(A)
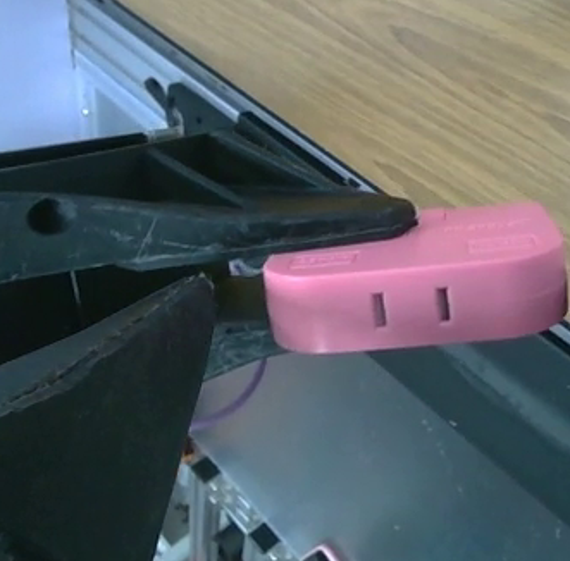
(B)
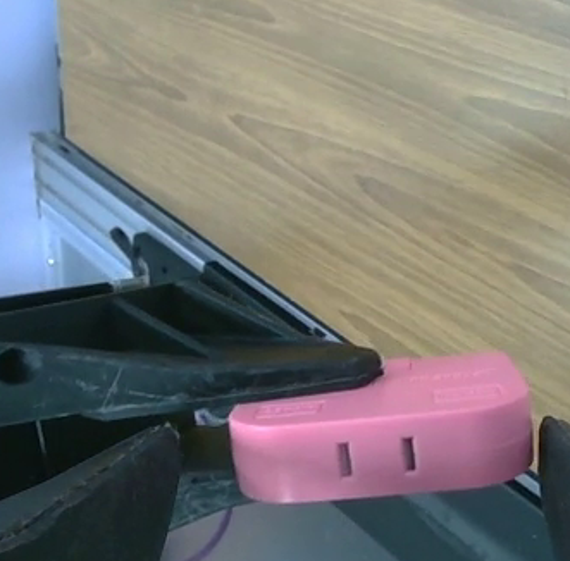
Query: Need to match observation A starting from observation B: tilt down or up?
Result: down
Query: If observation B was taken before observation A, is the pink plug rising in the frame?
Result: yes
